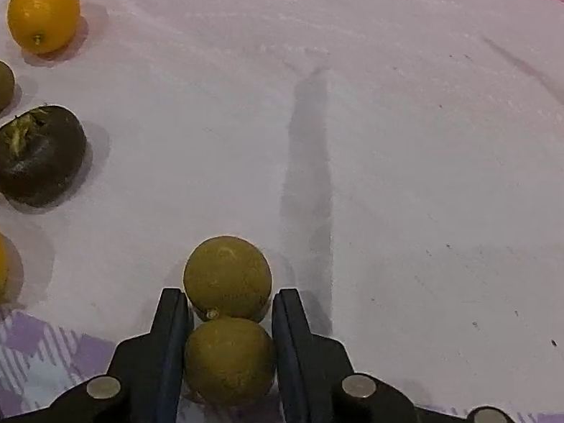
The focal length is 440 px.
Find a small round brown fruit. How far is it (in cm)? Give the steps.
Position in the image: (224, 274)
Edges: (183, 276), (271, 277)
Span in pixels = √((271 - 183)² + (277 - 276)²) = 88 px
Real span ≈ 2.4 cm
Depth = focal length × real span / span in pixels = 440 × 2.4 / 88 = 12.0 cm
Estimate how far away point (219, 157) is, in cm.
15.6
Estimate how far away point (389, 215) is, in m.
0.139
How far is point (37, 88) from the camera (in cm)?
18.2
